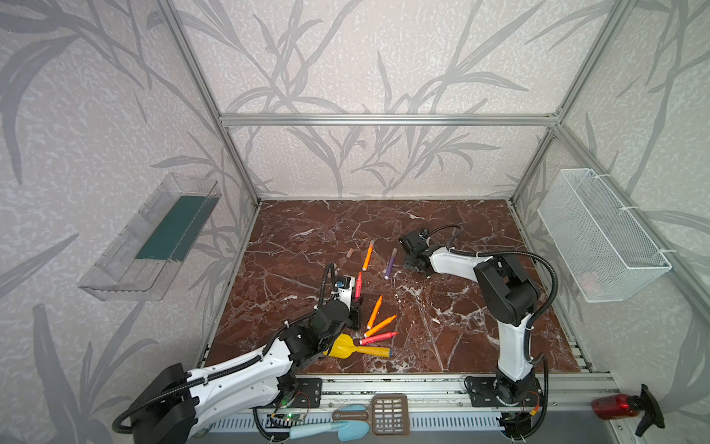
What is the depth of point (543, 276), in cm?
103.4
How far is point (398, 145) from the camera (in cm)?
107.4
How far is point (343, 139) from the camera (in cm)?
105.5
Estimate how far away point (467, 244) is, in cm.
108.4
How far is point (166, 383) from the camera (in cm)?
43.7
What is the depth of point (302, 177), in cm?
119.7
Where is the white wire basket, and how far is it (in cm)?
(601, 263), 78.5 cm
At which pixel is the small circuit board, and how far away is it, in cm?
(292, 416), 71.8 cm
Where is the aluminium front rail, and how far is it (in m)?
(591, 404), 0.739 m
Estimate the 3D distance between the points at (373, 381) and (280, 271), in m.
0.496
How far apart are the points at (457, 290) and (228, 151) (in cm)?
99.0
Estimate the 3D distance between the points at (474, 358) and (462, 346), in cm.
4.6
